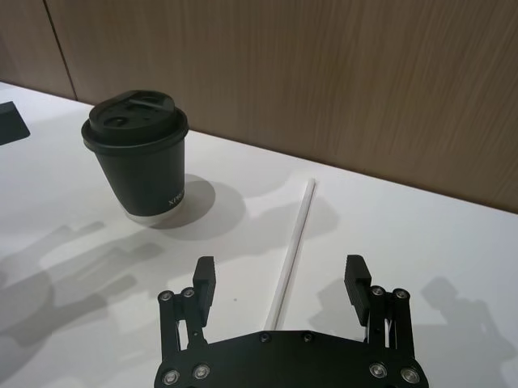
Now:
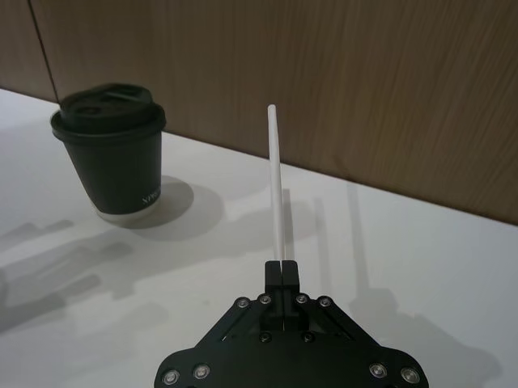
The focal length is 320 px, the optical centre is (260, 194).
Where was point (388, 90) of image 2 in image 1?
[405, 86]
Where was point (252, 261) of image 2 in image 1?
[273, 258]
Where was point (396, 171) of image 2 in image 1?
[413, 165]
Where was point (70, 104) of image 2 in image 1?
[98, 115]
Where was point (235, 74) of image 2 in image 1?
[251, 71]
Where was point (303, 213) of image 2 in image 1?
[322, 209]
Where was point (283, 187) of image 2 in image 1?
[301, 183]
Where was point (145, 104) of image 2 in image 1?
[168, 112]
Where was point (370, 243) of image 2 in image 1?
[387, 238]
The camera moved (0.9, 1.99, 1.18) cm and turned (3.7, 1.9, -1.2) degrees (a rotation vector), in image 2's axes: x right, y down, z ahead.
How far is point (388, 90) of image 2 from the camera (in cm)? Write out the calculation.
In image 1: (405, 86)
Lens distortion: small
Corrected for the turn = (405, 86) rotated by (-3.7, -1.9, 1.2) degrees = (392, 113)
Shift in y = 113 - 90 = 23 px
Pixels from centre = 113 - 194 = -81 px
Depth = (focal length × move down - pixels from centre × move ahead) / shift = (320 × 1.99 - (-81) × 1.18) / 23 = (636.8 - (-95.58)) / 23 = 732.38 / 23 = 31.8 cm
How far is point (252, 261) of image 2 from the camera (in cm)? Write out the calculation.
In image 1: (273, 258)
Lens distortion: small
Corrected for the turn = (273, 258) rotated by (-3.7, -1.9, 1.2) degrees = (261, 280)
Shift in y = 280 - 261 = 19 px
Pixels from centre = 280 - 194 = 86 px
Depth = (focal length × move down - pixels from centre × move ahead) / shift = (320 × 1.99 - 86 × 1.18) / 19 = (636.8 - 101.48) / 19 = 535.32 / 19 = 28.2 cm
